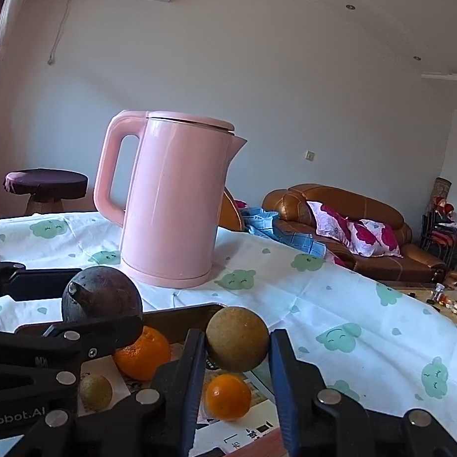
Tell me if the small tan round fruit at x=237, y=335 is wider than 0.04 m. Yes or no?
no

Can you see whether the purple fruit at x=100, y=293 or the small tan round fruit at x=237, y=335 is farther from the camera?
the purple fruit

